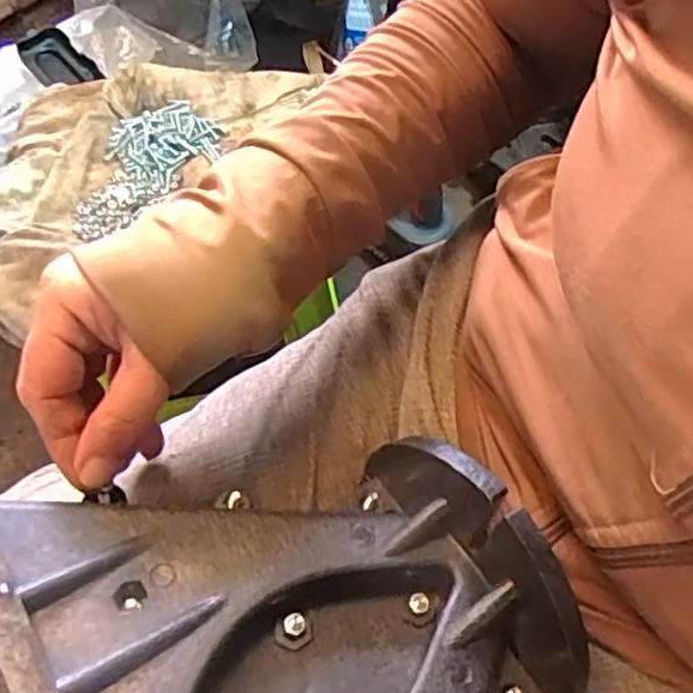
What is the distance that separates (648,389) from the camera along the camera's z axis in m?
0.195

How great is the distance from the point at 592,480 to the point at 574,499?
0.012m

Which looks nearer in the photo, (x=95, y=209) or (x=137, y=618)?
(x=137, y=618)

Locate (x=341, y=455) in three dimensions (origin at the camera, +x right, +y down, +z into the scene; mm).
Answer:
(-1, 47, 334)

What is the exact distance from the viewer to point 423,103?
1.061 ft

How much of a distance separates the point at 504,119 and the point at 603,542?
0.726 ft

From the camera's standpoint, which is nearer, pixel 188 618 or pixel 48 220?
pixel 188 618

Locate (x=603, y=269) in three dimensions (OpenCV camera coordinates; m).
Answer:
(0.075, -0.023, 0.205)

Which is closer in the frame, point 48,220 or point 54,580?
point 54,580

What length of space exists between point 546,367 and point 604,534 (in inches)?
2.42

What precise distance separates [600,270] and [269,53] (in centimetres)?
81.7

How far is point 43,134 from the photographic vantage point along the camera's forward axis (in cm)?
64.4

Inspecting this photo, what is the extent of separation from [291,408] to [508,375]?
108 mm

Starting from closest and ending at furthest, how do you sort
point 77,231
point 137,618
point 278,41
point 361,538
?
point 137,618
point 361,538
point 77,231
point 278,41

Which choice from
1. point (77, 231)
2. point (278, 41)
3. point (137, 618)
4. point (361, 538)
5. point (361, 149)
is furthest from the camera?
point (278, 41)

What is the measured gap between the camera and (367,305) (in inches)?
15.18

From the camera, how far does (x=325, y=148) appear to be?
11.60 inches

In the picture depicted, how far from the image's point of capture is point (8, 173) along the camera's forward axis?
0.593 m

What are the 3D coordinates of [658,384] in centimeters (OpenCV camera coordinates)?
(8.4, 1.0, 19.1)

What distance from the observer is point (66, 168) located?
61.0 cm

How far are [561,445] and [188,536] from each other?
13.7 cm

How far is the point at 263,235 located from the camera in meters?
0.273

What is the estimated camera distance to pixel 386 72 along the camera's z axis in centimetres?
32.1
